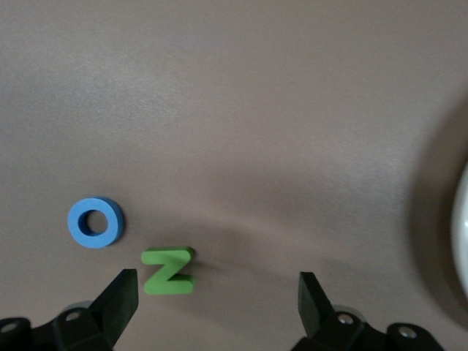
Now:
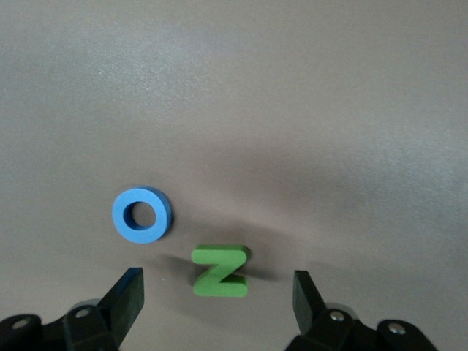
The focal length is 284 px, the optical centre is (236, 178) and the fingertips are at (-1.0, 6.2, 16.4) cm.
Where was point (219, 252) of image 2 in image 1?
[166, 253]
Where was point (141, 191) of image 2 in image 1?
[95, 200]
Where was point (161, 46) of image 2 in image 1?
[110, 74]
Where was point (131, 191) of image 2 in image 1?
[86, 200]
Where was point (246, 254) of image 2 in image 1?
[190, 254]
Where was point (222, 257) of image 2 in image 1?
[169, 258]
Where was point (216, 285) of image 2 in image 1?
[164, 284]
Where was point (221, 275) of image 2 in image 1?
[168, 274]
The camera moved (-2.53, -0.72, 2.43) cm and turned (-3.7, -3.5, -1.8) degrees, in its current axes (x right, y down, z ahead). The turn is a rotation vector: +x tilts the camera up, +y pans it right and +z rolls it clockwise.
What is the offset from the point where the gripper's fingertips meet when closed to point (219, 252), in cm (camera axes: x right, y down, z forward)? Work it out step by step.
Match in image 1: (166, 253)
Lens distortion: small
With the camera's turn undone = (166, 253) rotated by (3.7, 3.5, 1.8) degrees = (183, 231)
Parallax in x = 183 - 219 = -36 px
Pixels from centre = 183 - 236 = -53 px
Depth = (focal length * move right - pixels from centre * move ahead) / parallax = (284 * (-2.53) - (-53) * 2.43) / (-36) = (-718.52 - (-128.79)) / (-36) = -589.73 / (-36) = 16.4 cm
Right of the camera = (x - centre x) * depth / focal length = (219 - 236) * 16.4 / 284 = -1.0 cm
Down from the camera = (y - centre y) * depth / focal length = (252 - 178) * 16.4 / 284 = 4.3 cm
Offset = (right, down, depth) - fingertips = (-1.0, 4.3, 16.4) - (-1.0, 6.2, 16.4) = (0.0, -1.9, 0.0) cm
Between the fingers? no
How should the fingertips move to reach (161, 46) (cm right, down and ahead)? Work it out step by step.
Match in image 1: (110, 74)
Lens distortion: small
With the camera's turn undone = (110, 74) rotated by (3.7, 3.5, 1.8) degrees = (131, 52)
Parallax in x = 131 - 161 = -30 px
Pixels from centre = 131 - 236 = -105 px
Depth = (focal length * move right - pixels from centre * move ahead) / parallax = (284 * (-2.53) - (-105) * 2.43) / (-30) = (-718.52 - (-255.15)) / (-30) = -463.37 / (-30) = 15.4 cm
Right of the camera = (x - centre x) * depth / focal length = (161 - 236) * 15.4 / 284 = -4.1 cm
Down from the camera = (y - centre y) * depth / focal length = (46 - 178) * 15.4 / 284 = -7.2 cm
Offset = (right, down, depth) - fingertips = (-4.1, -7.2, 15.4) - (-1.0, 6.2, 16.4) = (-3.1, -13.4, -1.0) cm
Between the fingers? no
